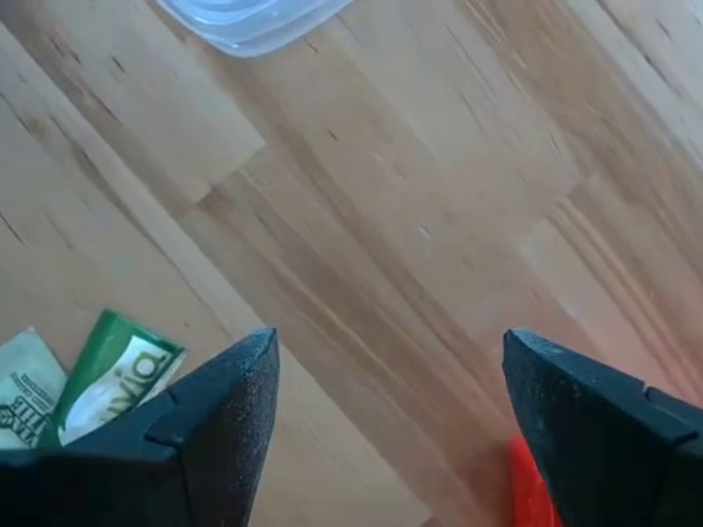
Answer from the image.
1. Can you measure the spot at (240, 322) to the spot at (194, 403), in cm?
10.6 cm
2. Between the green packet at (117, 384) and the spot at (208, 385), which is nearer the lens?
The spot at (208, 385)
